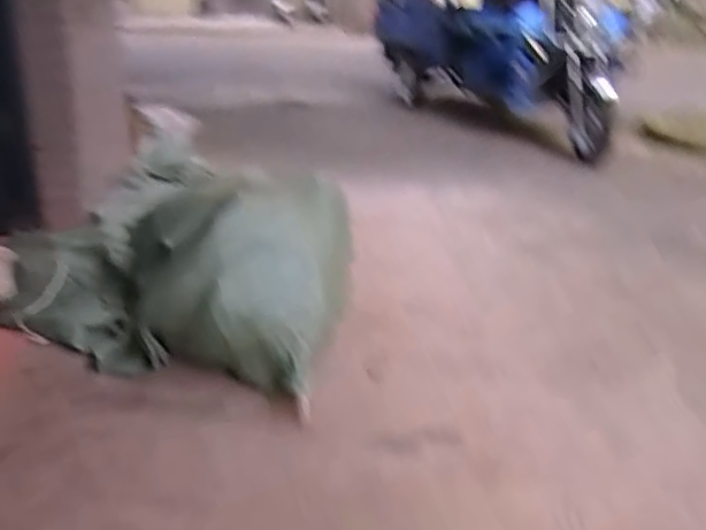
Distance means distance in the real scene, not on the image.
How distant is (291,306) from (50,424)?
1.748 feet

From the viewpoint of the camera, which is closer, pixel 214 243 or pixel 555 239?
pixel 214 243

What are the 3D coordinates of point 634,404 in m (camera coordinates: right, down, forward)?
(0.670, 0.331, 1.590)

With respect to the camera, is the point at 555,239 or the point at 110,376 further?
the point at 555,239

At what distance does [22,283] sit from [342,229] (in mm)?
848

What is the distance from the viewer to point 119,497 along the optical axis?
1126 millimetres

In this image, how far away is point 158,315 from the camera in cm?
140.6

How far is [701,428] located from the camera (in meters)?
1.530

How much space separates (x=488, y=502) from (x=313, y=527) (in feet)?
1.142

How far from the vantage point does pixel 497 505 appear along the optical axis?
125.8cm

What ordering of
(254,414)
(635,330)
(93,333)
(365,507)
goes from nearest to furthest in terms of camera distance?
(365,507) → (254,414) → (93,333) → (635,330)

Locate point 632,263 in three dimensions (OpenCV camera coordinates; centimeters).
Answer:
(91.5, -0.6, 215.8)

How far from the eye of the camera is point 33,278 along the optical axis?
64.30 inches

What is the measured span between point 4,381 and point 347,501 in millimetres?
779

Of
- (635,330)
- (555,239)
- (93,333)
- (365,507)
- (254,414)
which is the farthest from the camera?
(555,239)

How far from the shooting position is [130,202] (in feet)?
7.949

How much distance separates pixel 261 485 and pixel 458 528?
0.362m

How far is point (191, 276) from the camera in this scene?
140.5 centimetres

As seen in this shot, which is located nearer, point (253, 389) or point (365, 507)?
point (365, 507)

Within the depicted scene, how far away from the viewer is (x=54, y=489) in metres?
1.119

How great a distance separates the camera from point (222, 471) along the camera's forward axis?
3.933ft

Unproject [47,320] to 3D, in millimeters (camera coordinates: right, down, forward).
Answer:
(-744, 134, 1544)

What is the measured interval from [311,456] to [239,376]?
0.826 feet
